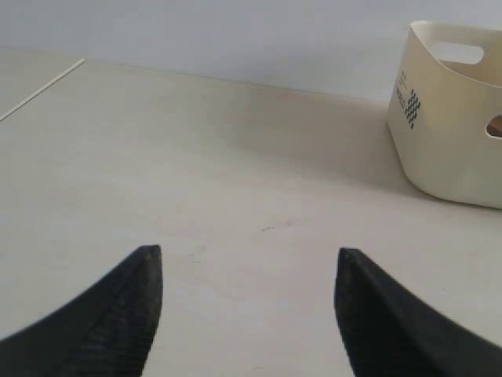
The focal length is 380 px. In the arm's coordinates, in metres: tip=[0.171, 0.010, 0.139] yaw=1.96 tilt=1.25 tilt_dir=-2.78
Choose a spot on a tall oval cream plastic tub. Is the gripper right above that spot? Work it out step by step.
Tall oval cream plastic tub: pixel (460, 134)
Spot straight below the gripper: below the picture
Offset right in the picture ≈ 0.219 m
Offset up in the picture ≈ 0.253 m
Picture right, in the arm's axes = (cos(yaw), sin(yaw)) = (cos(1.96), sin(1.96)) = (-0.379, 0.925)
Picture up, in the arm's axes = (-sin(yaw), cos(yaw)) = (-0.925, -0.379)
Move = offset right × picture right + offset up × picture up = 0.219 × (-0.379, 0.925) + 0.253 × (-0.925, -0.379) = (-0.317, 0.107) m
New position = tip + move = (0.171, 0.010) + (-0.317, 0.107) = (-0.146, 0.117) m
Distance to move = √((-0.317)² + 0.107²) = 0.335 m
Lined up (within 0.02 m)? 0.335 ≥ 0.02, so no
